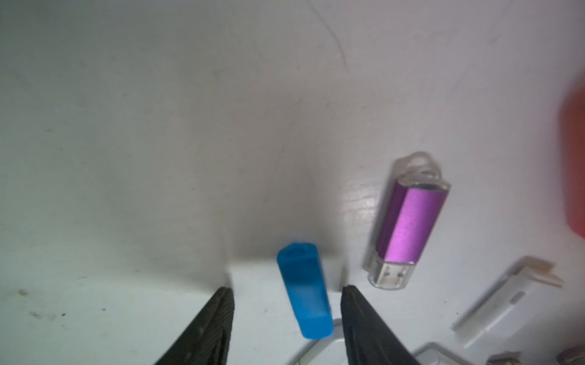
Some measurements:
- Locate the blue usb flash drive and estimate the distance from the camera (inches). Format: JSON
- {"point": [303, 291], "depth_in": 3.5}
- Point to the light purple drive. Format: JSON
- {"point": [409, 221]}
